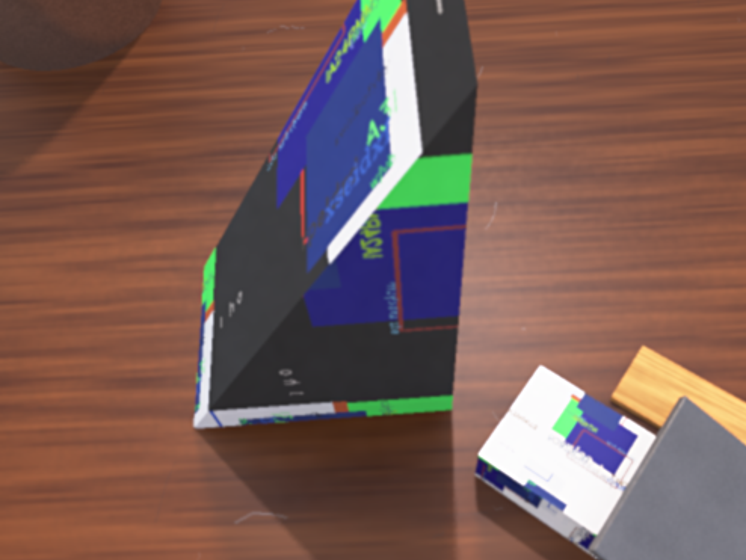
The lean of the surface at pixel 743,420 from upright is 90°.
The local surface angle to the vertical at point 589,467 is 90°.
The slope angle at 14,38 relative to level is 87°.
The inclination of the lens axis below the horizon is 59°.
